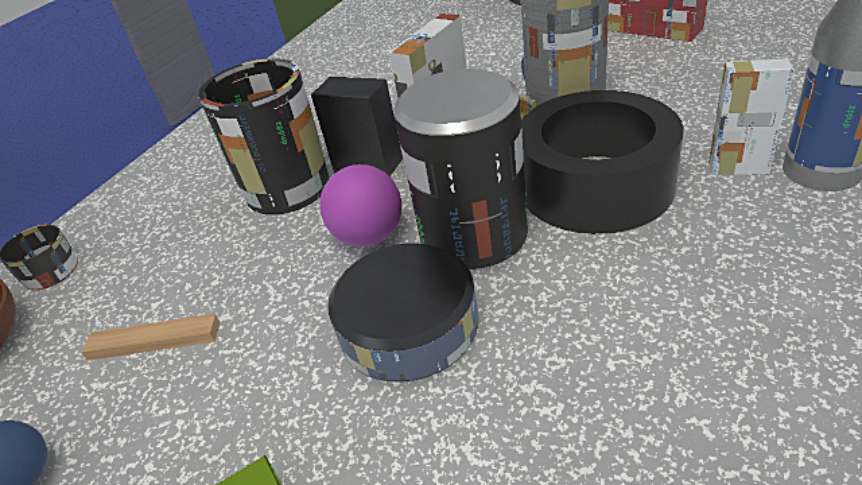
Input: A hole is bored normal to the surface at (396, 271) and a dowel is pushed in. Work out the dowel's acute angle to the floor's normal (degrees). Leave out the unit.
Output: 0
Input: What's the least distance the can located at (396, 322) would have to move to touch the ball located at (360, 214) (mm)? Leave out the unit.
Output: 27
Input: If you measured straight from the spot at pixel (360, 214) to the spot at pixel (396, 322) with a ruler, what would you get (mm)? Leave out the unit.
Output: 98
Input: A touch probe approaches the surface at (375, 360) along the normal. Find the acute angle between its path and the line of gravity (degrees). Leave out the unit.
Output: 90
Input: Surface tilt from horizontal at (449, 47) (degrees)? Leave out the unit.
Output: 90
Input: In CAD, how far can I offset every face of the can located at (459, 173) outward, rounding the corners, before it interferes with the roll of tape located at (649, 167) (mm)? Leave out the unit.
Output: 10
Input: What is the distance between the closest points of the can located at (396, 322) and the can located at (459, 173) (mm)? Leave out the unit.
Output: 10
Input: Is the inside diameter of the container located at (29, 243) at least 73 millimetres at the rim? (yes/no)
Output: no
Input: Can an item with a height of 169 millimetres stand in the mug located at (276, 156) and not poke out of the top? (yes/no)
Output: no
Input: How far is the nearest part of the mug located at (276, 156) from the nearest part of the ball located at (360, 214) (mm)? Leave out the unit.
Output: 42
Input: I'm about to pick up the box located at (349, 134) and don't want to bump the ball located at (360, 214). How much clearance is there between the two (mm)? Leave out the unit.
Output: 43
